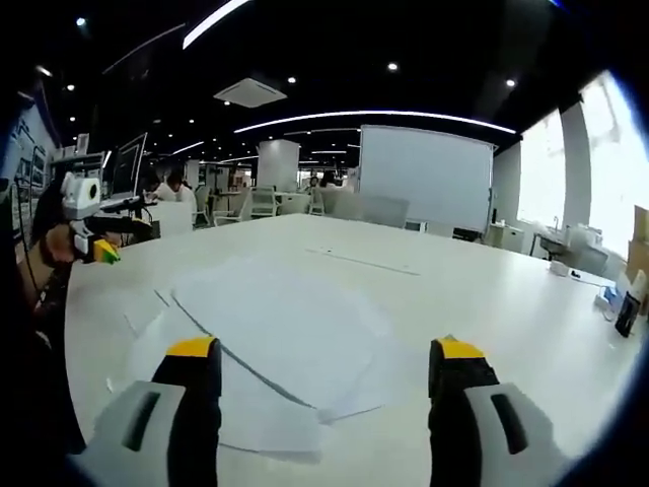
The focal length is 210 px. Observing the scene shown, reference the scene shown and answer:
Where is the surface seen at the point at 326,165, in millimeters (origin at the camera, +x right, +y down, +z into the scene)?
(19, -2006, 5048)

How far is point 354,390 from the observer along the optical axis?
6.20 inches

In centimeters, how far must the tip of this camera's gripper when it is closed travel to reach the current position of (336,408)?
7.7

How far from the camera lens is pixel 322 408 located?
0.448 feet

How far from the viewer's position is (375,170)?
4.143ft

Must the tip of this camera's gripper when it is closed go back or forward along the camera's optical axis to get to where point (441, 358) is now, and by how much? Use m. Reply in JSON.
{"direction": "back", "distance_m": 0.052}

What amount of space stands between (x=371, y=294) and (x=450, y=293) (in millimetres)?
162

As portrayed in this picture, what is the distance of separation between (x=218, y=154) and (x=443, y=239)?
569.3 cm

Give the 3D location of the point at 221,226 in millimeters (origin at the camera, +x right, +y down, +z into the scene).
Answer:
(-417, -80, 786)

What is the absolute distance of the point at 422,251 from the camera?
24.80 inches

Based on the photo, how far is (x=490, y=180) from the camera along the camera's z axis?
1016 millimetres

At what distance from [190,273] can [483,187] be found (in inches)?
59.42

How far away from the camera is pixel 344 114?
384.9cm

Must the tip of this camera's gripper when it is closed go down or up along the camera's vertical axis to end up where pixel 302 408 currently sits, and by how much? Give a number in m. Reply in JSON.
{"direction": "down", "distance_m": 0.077}

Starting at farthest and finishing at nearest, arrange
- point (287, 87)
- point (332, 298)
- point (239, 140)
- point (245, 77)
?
point (239, 140)
point (287, 87)
point (245, 77)
point (332, 298)

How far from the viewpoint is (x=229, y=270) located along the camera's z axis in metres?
0.391

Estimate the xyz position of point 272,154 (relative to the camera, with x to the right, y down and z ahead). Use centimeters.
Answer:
(-131.9, -228.9, 486.0)

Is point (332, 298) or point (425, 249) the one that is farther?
point (425, 249)

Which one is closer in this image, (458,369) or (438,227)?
(458,369)

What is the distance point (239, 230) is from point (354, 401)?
70.8 cm

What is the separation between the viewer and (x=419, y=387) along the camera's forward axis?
15.6 centimetres

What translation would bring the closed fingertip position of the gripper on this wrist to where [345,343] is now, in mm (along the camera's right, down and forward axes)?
(11, 54, 95)

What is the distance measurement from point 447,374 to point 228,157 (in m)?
5.884

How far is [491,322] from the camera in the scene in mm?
248

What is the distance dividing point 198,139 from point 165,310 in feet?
21.052

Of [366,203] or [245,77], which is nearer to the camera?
[366,203]

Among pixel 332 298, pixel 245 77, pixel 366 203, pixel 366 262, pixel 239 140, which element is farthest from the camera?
pixel 239 140
